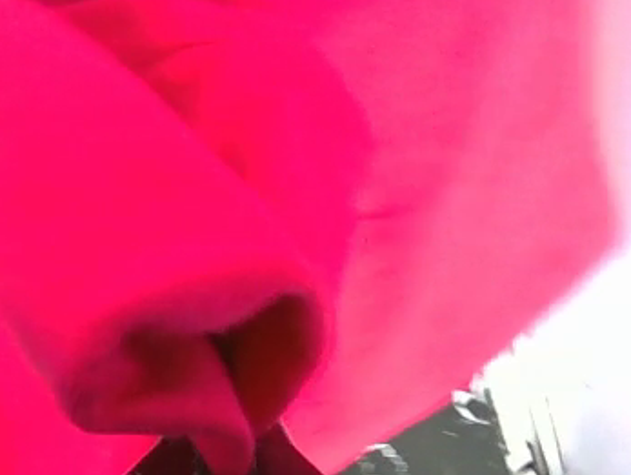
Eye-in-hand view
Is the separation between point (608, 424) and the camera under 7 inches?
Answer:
No
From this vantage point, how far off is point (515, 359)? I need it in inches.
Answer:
14.8
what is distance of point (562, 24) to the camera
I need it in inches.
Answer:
10.8
